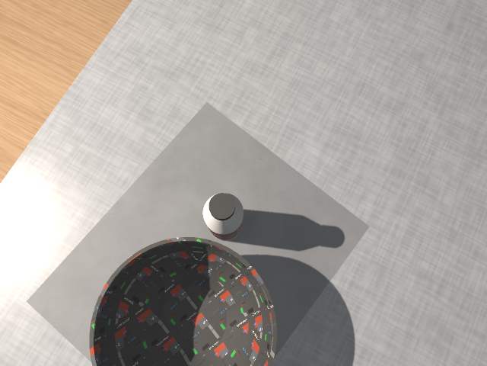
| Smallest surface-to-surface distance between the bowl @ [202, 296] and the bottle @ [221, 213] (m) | 0.013 |
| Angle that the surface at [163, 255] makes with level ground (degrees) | 71 |
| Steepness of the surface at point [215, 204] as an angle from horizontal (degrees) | 0 |
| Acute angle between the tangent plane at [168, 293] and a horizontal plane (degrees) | 42 |
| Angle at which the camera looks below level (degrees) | 76 |
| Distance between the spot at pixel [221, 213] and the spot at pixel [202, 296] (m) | 0.185 |
